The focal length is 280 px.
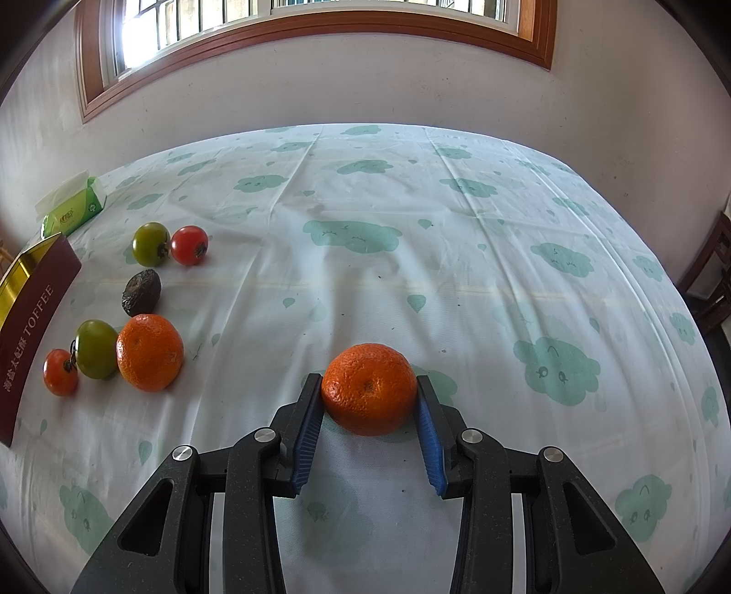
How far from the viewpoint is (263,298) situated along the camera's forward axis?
0.537ft

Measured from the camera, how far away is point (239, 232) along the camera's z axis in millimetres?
210

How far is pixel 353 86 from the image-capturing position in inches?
21.21

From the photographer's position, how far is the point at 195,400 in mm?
119

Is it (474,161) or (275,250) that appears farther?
(474,161)

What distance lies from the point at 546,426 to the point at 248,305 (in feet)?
0.594

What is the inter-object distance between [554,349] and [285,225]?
8.40 inches

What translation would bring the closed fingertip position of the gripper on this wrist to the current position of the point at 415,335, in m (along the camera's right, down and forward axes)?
(0.025, -0.022, 0.019)

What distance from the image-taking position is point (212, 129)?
59.8cm

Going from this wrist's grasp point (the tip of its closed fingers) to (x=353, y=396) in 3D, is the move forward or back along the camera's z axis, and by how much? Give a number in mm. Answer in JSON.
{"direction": "back", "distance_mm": 30}

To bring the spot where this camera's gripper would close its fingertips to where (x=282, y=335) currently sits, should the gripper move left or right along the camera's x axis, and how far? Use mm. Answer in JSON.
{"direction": "left", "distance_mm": 47}

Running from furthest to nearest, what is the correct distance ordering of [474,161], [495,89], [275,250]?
[495,89], [474,161], [275,250]

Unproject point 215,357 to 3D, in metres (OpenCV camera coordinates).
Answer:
(-0.082, 0.026, 0.136)

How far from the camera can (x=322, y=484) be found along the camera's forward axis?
0.325ft

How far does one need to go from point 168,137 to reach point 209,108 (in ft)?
0.598

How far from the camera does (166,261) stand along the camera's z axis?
188 millimetres

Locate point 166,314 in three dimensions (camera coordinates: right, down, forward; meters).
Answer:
(-0.135, 0.003, 0.154)

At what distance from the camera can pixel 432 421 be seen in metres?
0.085

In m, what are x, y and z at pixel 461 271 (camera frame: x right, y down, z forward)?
(0.064, -0.025, 0.182)

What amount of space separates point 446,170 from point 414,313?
0.233 meters

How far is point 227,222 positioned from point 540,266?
267mm

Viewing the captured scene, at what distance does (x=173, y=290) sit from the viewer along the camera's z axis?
0.167 metres

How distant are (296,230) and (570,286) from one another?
22.1 centimetres

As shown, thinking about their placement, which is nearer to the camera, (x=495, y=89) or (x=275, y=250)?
(x=275, y=250)

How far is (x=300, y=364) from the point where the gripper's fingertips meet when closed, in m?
0.036

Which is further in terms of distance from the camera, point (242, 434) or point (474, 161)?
point (474, 161)

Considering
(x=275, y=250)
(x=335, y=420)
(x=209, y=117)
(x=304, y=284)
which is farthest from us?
(x=209, y=117)
